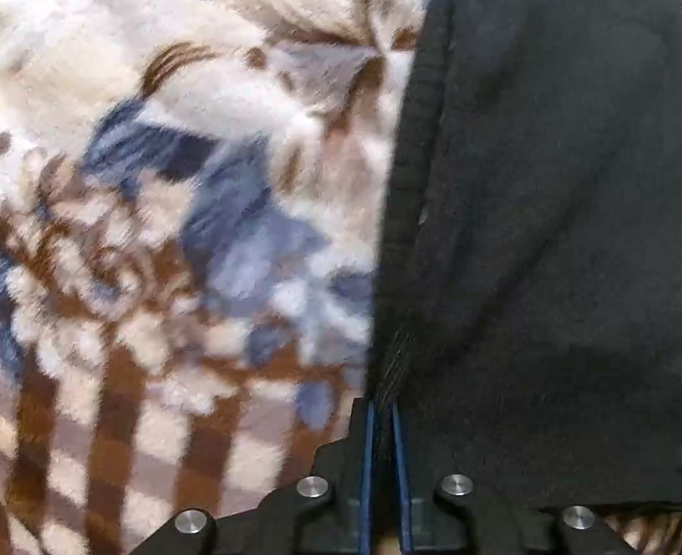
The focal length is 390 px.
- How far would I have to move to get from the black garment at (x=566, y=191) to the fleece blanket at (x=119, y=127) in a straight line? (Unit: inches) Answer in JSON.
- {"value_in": 7.2}
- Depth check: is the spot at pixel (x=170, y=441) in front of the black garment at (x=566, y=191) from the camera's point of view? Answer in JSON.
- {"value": true}
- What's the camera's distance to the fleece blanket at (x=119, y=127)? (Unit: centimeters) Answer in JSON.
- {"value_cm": 11.7}
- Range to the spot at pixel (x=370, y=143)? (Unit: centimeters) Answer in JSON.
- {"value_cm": 13.5}
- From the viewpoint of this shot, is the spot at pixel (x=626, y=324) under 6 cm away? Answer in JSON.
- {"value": false}
